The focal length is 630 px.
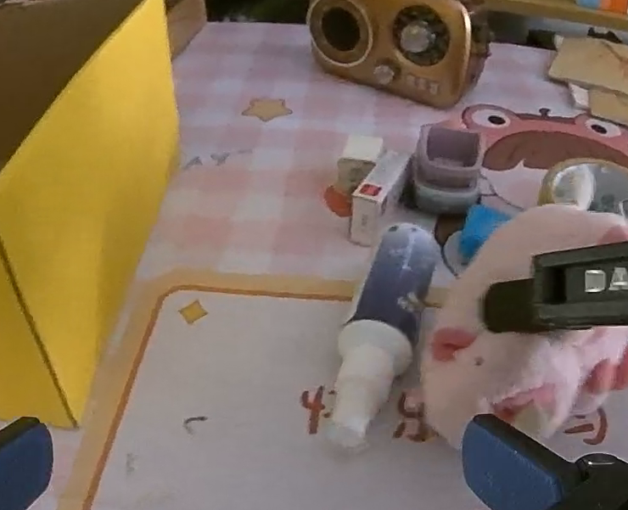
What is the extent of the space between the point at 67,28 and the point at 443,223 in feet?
0.82

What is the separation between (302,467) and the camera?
242 millimetres

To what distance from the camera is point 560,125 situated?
45.8cm

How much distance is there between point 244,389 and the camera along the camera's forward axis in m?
0.27

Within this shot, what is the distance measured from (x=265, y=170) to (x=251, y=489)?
21.9 cm

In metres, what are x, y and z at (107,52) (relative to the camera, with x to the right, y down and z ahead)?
(-0.091, -0.091, 0.263)

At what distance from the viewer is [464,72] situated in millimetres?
437

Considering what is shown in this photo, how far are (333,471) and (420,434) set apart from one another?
4.0 centimetres

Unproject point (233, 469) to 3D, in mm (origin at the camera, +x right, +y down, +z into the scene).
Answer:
(-31, 85, 240)

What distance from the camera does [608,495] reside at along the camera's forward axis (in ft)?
0.27

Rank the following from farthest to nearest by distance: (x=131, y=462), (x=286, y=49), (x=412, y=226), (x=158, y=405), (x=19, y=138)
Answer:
(x=286, y=49)
(x=19, y=138)
(x=412, y=226)
(x=158, y=405)
(x=131, y=462)

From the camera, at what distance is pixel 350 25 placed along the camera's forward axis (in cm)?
46.5

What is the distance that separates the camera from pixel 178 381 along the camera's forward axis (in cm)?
27.2

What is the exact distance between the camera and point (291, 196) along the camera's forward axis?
1.242 ft

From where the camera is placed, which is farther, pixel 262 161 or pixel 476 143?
pixel 262 161

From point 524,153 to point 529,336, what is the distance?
0.808ft

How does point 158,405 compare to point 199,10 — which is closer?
point 158,405

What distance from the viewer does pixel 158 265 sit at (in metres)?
0.33

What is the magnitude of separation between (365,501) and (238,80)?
14.45 inches

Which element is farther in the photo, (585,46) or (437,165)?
(585,46)

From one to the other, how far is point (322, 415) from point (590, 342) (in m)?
0.11

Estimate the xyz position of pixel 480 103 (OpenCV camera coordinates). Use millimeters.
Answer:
(132, -119, 477)

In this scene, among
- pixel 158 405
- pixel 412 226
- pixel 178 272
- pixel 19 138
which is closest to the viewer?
pixel 158 405
